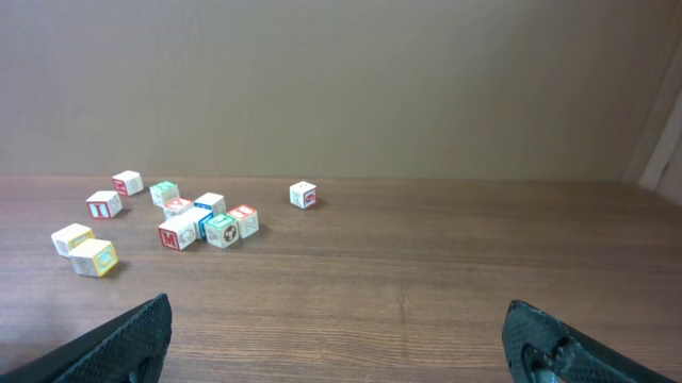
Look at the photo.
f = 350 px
What's the distance from the claw tips to the green-sided wooden cube seen at [221, 225], in cm? Just the number. 36.5
The pale wooden cube seen at [71, 235]: still ahead of the fingertips after they advance 60 centimetres in the direction they face? Yes or no? No.
Tell me the gap between the fingertips and the yellow-sided cube seen at [93, 256]. (in cm) Just the number. 38.8
In this wrist-cam shot, is the pale wooden cube seen at [71, 235] on the left or the right side of the fingers? left
